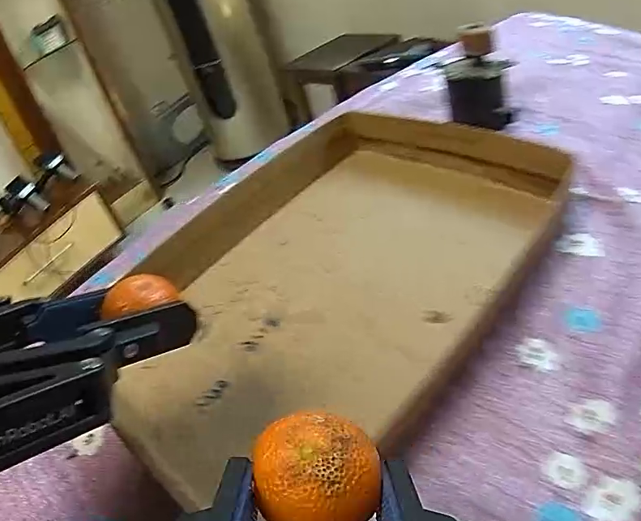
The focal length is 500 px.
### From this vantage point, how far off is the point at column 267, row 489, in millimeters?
100 mm.

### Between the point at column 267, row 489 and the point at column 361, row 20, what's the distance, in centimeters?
185 cm.

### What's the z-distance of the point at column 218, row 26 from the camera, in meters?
1.74 m.

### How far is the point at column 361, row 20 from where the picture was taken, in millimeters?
1688 mm.

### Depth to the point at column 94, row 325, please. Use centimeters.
17 cm.

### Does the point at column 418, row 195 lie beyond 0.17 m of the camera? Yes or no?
Yes.

